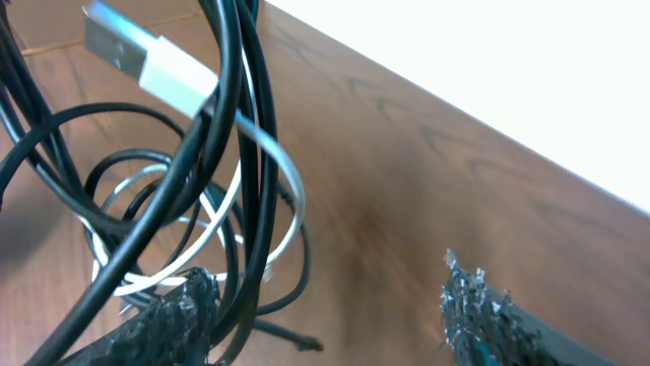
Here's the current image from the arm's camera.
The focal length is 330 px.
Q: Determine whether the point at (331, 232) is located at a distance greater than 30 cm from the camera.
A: yes
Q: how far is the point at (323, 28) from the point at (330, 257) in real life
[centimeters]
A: approx. 64.2 cm
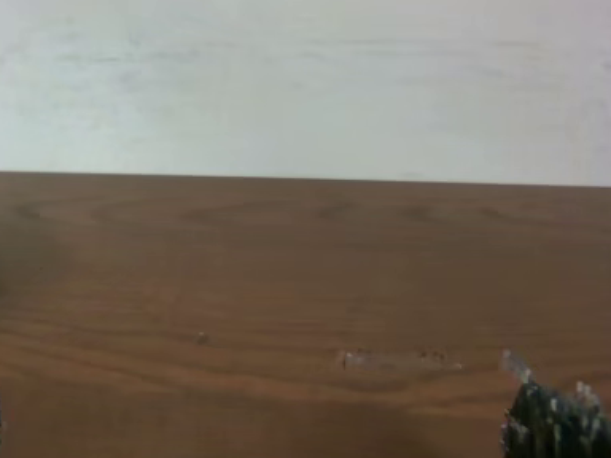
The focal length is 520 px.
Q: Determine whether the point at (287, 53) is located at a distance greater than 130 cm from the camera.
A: no
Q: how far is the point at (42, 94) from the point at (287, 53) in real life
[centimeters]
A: approx. 29.7 cm
